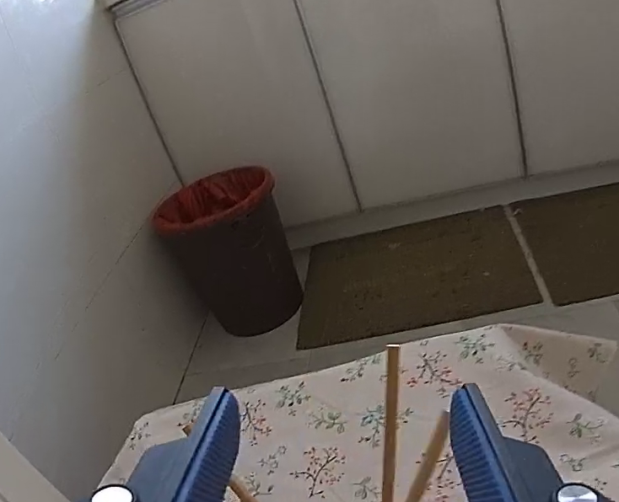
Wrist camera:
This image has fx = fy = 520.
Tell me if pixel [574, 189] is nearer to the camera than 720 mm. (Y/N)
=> N
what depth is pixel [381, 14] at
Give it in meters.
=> 0.978
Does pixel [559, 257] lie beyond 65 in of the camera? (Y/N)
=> N
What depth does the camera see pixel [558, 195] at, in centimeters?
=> 117.8
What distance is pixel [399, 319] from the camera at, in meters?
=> 1.014
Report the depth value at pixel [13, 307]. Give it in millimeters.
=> 660
